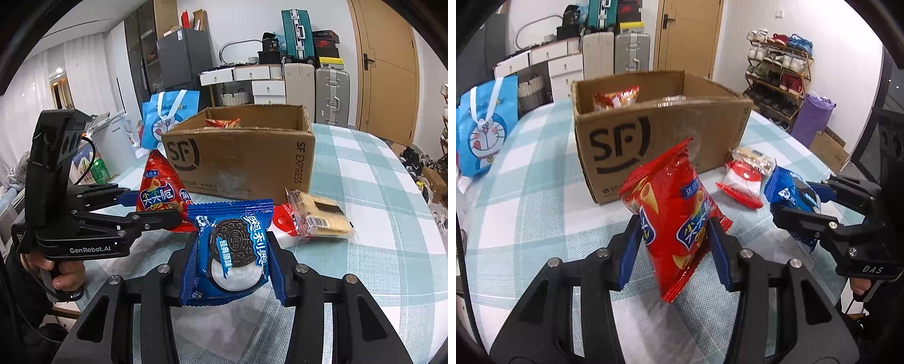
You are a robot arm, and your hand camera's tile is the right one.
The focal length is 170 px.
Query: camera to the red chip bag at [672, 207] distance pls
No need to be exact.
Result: 10 centimetres
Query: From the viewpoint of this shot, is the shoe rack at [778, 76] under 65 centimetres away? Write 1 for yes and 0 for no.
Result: 0
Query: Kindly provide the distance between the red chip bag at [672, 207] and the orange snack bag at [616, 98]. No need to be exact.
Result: 21 centimetres
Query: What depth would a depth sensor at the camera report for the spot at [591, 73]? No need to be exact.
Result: 137 centimetres
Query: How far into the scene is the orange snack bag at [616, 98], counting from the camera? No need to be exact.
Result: 23 centimetres
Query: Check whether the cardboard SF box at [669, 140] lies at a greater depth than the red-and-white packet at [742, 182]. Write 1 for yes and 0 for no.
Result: 0
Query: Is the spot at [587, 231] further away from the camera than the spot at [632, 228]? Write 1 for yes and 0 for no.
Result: 1
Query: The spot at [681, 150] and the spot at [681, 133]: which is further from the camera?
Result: The spot at [681, 133]
